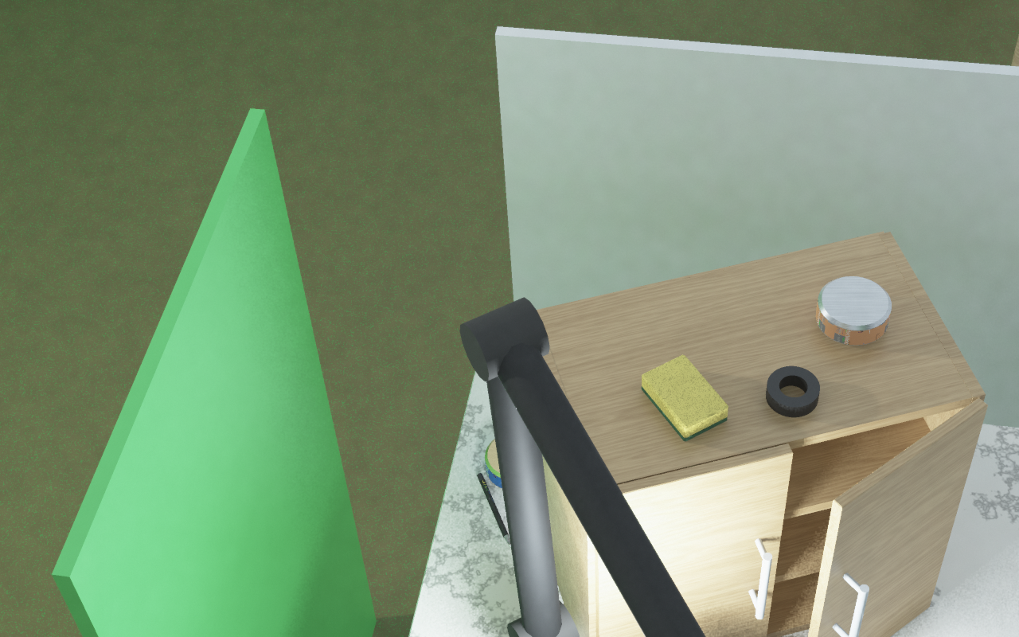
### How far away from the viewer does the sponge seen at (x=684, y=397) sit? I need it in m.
1.79 m

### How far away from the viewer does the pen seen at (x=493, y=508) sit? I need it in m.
2.26 m

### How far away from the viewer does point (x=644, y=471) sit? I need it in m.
1.75 m

